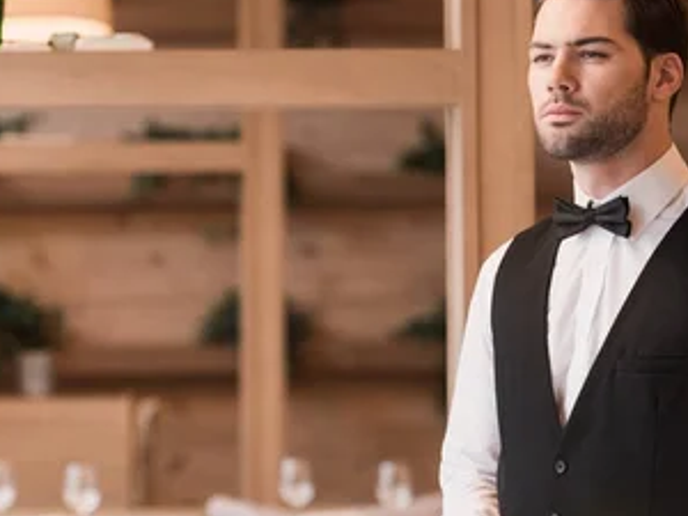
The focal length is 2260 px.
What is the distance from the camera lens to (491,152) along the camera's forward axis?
2775mm

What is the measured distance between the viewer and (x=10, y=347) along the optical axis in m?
9.31

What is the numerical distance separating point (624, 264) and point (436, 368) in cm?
743

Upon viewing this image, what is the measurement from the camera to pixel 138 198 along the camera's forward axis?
9.80m

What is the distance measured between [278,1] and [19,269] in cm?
286

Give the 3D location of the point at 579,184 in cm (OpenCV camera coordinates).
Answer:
(27, -8, 259)

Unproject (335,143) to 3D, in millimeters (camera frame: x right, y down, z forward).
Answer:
(-36, -509, 10028)

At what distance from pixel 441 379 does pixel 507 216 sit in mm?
7232

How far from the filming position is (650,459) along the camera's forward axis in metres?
2.43

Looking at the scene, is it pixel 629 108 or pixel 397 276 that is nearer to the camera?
pixel 629 108

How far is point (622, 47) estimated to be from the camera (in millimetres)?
2442

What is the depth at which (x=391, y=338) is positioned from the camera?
9.99 metres

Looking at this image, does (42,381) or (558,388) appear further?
(42,381)

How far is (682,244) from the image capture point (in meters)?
2.49

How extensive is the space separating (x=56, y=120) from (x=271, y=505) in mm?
2852

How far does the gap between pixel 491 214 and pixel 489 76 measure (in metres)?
0.17

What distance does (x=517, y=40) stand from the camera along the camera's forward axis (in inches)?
109

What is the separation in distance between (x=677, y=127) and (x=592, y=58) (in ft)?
25.0

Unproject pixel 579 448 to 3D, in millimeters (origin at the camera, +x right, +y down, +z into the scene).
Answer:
(256, 207, 2463)

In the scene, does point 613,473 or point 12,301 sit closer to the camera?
point 613,473

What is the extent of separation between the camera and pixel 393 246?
10077 mm
